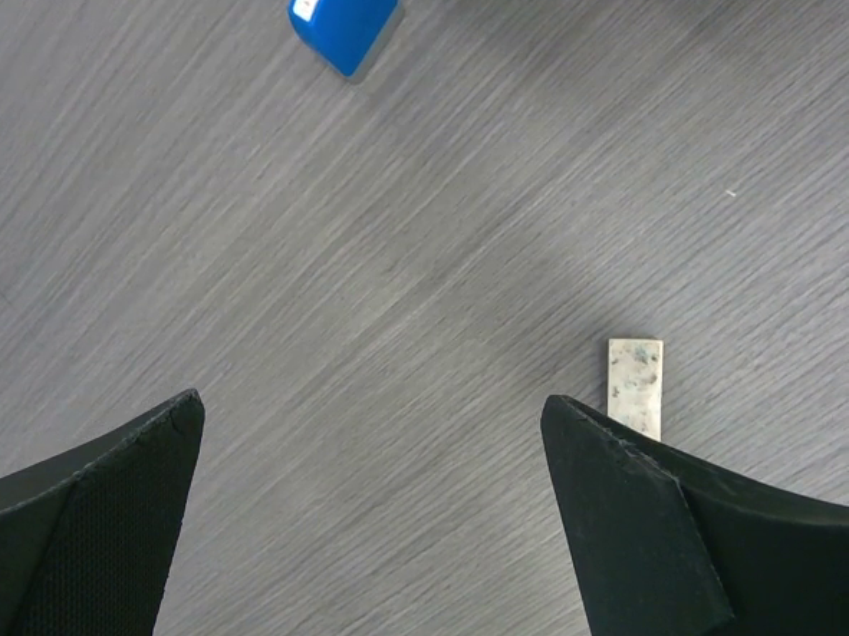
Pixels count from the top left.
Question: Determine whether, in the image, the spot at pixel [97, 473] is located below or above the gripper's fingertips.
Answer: below

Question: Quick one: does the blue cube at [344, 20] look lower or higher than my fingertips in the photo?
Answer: higher

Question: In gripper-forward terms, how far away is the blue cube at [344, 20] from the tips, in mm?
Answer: 181 millimeters

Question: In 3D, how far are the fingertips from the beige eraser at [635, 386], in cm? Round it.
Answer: 13 centimeters

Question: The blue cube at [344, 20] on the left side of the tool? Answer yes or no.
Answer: yes

